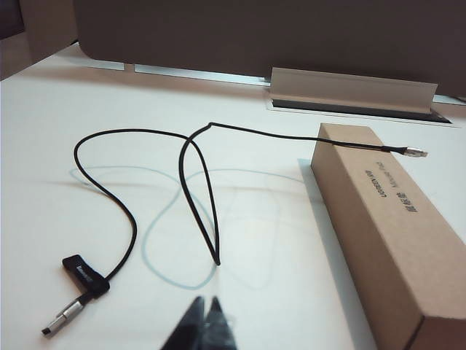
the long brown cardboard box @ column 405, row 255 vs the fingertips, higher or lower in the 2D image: higher
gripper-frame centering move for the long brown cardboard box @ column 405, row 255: 0.126 metres right; 0.085 metres down
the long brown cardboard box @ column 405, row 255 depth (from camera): 0.237 metres
